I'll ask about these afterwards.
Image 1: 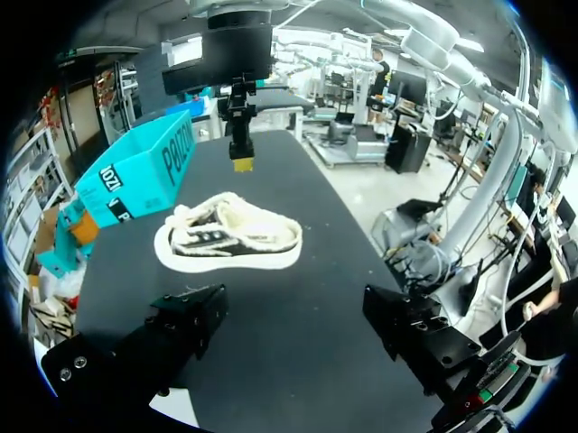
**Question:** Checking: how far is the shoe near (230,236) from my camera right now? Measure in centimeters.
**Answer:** approximately 23.6 centimeters

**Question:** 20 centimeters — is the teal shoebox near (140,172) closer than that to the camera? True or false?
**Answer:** false

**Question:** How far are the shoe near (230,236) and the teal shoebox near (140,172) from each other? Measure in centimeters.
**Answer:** approximately 28.5 centimeters

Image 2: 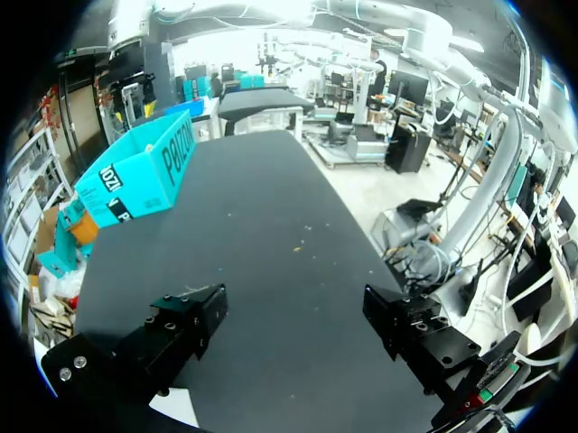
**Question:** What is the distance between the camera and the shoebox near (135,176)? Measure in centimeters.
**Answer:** approximately 30.1 centimeters

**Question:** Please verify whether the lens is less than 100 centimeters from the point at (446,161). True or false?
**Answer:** false

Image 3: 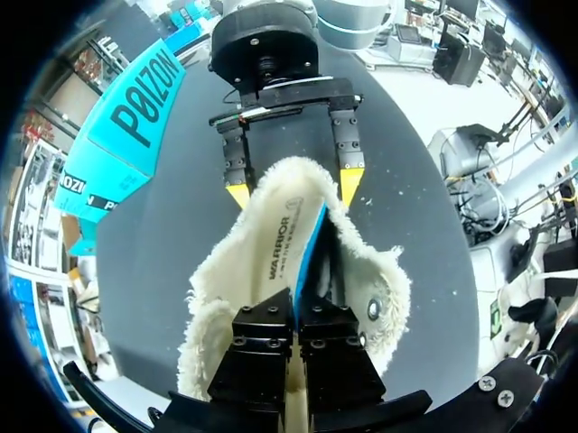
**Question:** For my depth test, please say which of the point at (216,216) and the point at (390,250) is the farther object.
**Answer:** the point at (216,216)

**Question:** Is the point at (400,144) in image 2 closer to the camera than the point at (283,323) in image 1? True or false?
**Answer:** false

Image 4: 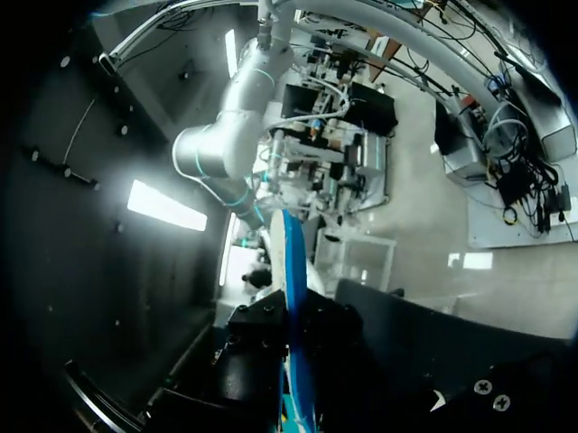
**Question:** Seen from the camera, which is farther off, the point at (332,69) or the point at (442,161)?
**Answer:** the point at (332,69)

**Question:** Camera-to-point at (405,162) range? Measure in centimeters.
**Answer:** approximately 142.3 centimeters

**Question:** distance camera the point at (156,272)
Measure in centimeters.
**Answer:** approximately 253.6 centimeters

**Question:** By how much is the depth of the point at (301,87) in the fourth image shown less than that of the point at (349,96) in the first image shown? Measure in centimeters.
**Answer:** 159.7 centimeters

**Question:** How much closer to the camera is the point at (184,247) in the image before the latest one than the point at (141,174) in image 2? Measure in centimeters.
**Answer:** 10.3 centimeters

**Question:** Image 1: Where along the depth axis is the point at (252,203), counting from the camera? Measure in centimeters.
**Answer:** approximately 41.1 centimeters

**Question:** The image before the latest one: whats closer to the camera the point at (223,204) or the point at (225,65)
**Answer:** the point at (225,65)

